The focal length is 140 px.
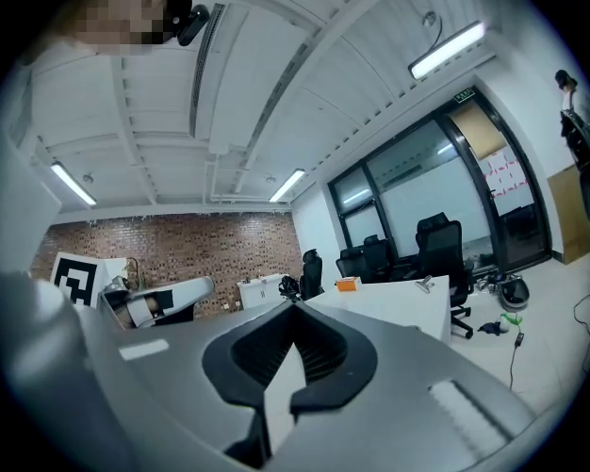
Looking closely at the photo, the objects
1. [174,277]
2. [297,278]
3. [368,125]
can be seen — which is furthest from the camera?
[297,278]

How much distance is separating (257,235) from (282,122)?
7.967ft

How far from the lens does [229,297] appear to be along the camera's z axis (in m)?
2.65

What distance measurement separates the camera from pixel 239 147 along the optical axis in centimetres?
190.9

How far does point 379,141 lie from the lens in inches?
78.35

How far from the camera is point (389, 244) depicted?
2.20 m

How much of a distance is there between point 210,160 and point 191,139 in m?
0.44

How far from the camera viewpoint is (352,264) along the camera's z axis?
205.9 cm

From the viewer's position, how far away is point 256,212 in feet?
11.49

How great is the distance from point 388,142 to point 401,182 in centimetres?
76.0

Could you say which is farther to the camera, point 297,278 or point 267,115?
point 297,278

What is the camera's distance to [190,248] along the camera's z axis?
248.5cm

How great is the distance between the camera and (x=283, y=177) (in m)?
3.07

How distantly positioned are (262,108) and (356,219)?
2488 millimetres

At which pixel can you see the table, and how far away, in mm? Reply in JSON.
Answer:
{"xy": [395, 301], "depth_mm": 526}

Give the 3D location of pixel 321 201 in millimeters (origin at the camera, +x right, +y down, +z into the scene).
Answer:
(598, -776, 3067)

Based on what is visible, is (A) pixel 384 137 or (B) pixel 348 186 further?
(B) pixel 348 186

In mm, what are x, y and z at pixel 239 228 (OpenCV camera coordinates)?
(-1276, -171, 3158)
